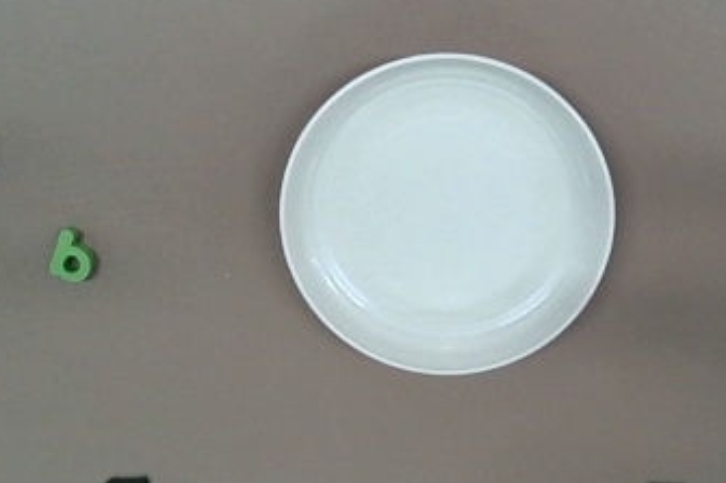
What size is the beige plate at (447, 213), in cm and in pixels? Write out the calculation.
Actual size ≈ 20.1 cm
Edges: (278, 215), (616, 215)
Apparent size = 616 − 278 = 338 px
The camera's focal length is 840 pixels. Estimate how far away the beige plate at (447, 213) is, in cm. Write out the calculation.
Distance from the camera = focal length × actual size / apparent size = 840 × 20.1 / 338 = 50.0 cm
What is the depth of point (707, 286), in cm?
53.3
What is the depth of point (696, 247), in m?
0.527
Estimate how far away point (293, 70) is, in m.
0.502
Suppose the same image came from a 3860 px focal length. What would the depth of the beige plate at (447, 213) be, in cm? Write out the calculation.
Distance from the camera = focal length × actual size / apparent size = 3860 × 20.1 / 338 = 229.5 cm
